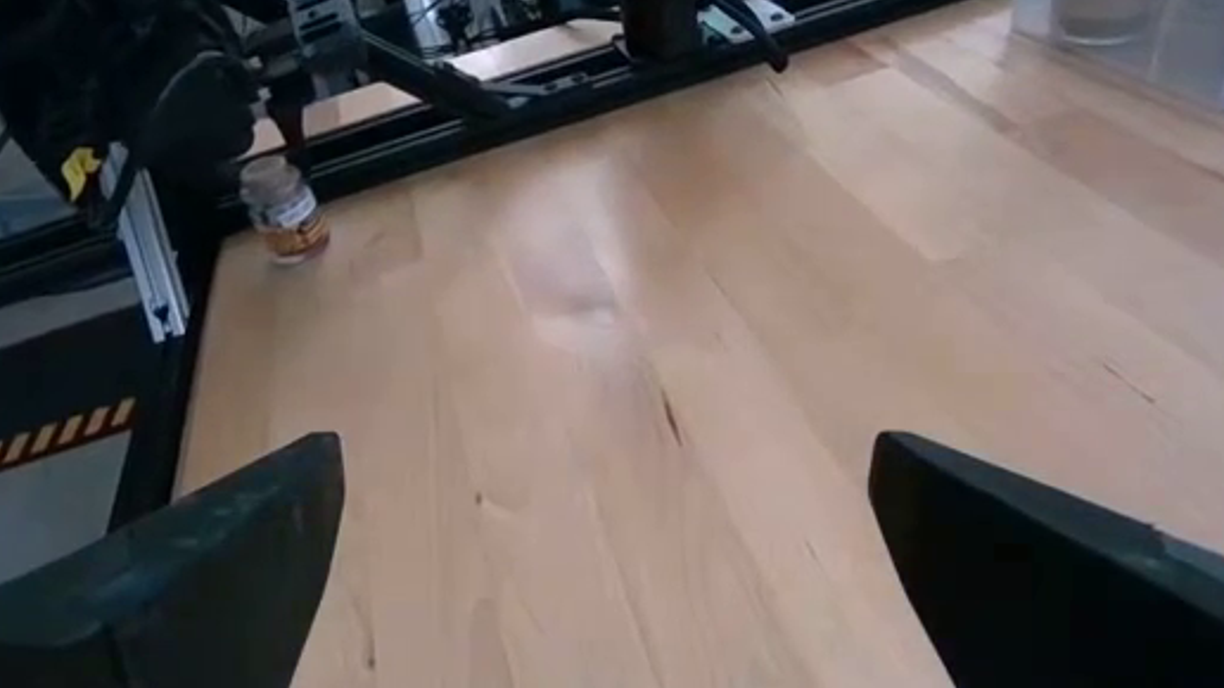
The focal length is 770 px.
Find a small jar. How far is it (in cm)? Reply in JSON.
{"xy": [278, 193], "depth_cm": 47.2}
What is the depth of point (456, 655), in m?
0.270
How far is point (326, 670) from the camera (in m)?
0.277
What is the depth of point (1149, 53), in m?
0.429
